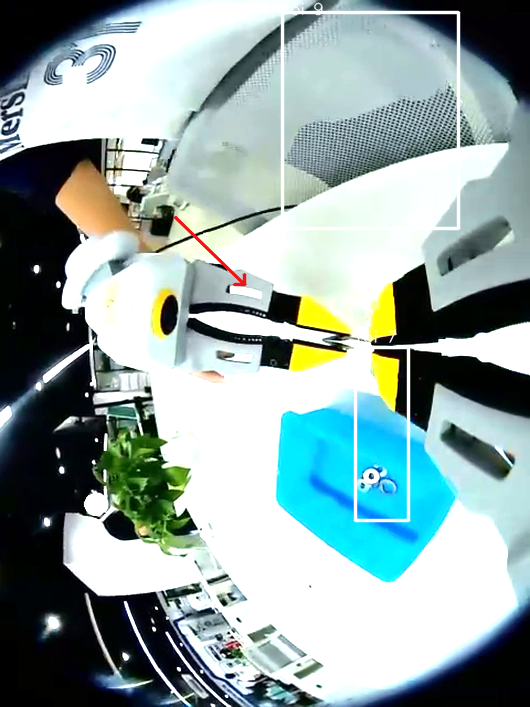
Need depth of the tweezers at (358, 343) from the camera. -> 199mm
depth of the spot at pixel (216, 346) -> 168mm
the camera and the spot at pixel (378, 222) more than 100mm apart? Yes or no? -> yes
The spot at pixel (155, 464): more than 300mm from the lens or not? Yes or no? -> yes
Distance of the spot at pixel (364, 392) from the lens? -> 195mm
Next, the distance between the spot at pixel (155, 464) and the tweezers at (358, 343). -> 587mm
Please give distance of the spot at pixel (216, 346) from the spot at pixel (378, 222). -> 175mm
